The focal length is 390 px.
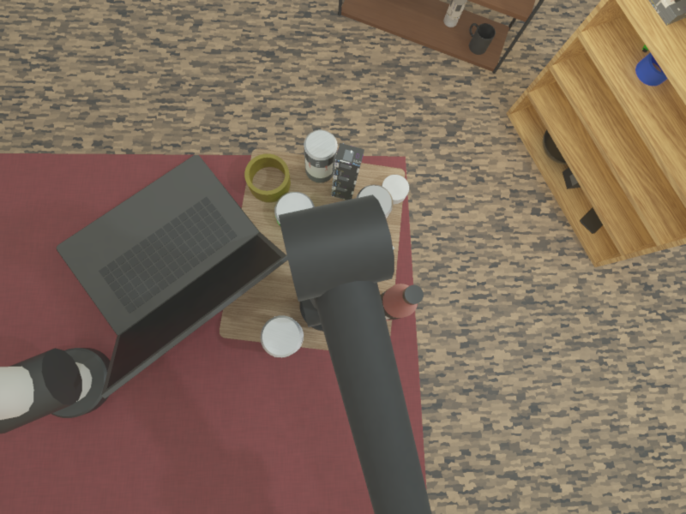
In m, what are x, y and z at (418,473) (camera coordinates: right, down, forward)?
(0.078, 0.226, 0.409)

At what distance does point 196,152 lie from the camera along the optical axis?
1.540m

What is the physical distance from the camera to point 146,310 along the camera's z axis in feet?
2.586

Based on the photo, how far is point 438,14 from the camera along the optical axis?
173.3cm

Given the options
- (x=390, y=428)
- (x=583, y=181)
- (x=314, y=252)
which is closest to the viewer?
(x=314, y=252)

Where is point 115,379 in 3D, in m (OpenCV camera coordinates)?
(-0.353, 0.190, 0.607)

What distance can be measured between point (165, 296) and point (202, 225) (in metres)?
0.164

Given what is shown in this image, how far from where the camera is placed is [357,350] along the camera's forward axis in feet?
1.177

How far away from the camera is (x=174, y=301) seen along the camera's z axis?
0.757 meters

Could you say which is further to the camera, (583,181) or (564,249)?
(564,249)

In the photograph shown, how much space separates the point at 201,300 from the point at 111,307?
0.239 meters

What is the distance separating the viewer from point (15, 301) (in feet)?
2.581

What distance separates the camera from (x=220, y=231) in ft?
2.727

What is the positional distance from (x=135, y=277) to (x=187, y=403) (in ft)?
0.908

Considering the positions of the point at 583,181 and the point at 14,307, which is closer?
the point at 14,307

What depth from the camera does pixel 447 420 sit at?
1.395m

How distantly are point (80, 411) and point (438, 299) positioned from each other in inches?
45.15

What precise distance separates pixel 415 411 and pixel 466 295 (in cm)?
78.7

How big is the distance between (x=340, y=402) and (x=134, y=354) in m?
0.393

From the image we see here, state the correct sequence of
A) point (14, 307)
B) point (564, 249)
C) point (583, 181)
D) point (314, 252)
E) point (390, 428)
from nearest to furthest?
1. point (314, 252)
2. point (390, 428)
3. point (14, 307)
4. point (583, 181)
5. point (564, 249)

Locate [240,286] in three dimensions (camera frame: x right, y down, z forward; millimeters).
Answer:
(-169, 49, 645)

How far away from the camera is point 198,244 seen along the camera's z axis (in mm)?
823
